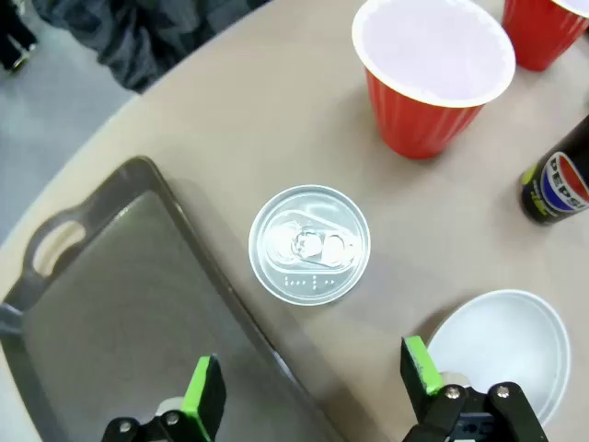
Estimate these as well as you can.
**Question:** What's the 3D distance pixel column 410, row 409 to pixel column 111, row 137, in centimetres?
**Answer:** 34.7

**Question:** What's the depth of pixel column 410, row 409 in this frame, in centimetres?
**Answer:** 21.5

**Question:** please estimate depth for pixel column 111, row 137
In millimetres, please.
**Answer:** 277

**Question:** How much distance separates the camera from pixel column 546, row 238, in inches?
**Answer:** 9.2

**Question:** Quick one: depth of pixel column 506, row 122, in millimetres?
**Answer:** 257

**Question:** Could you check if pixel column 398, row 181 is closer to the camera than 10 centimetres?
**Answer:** no

